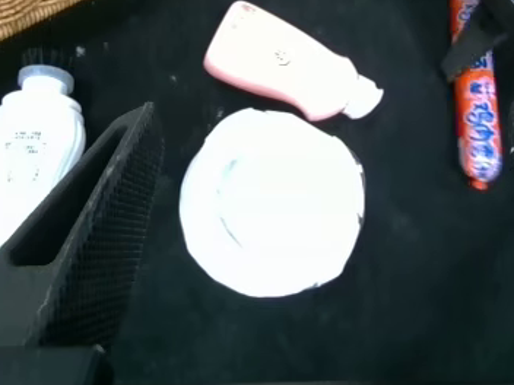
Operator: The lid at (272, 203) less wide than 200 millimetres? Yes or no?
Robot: yes
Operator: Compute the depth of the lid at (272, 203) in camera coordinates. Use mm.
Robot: 253
